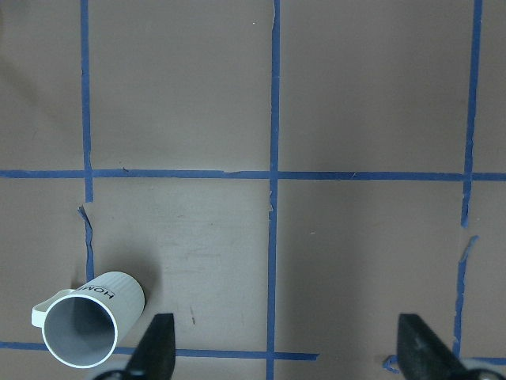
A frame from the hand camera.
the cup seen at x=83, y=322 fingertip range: 37.5 centimetres
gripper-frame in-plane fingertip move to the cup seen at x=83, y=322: left: 22.4 centimetres / down: 13.4 centimetres
